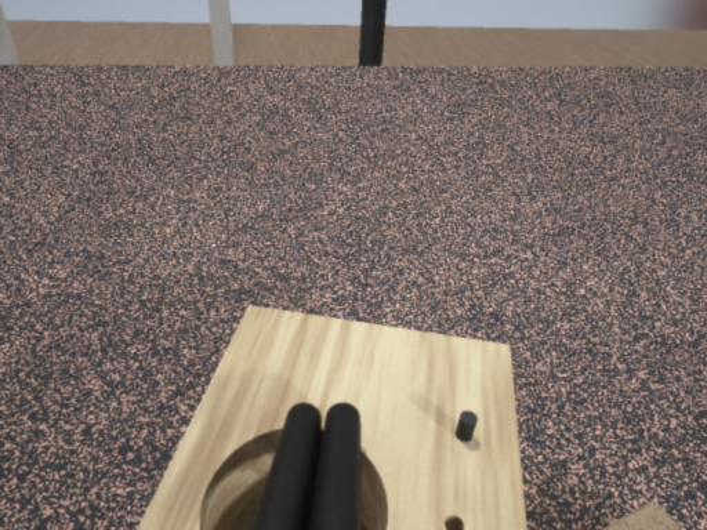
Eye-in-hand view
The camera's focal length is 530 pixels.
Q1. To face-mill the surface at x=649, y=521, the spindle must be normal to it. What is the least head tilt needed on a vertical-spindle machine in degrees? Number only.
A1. 0

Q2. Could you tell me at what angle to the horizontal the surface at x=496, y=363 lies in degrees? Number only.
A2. 0

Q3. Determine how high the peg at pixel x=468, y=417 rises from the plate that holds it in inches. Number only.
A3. 0.3

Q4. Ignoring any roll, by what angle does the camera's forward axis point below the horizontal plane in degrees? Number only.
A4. 37

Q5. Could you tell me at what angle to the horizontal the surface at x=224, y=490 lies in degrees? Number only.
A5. 90

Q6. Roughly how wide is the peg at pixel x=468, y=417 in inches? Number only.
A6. 0.2

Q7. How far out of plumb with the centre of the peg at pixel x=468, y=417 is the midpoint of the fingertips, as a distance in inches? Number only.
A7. 1.4

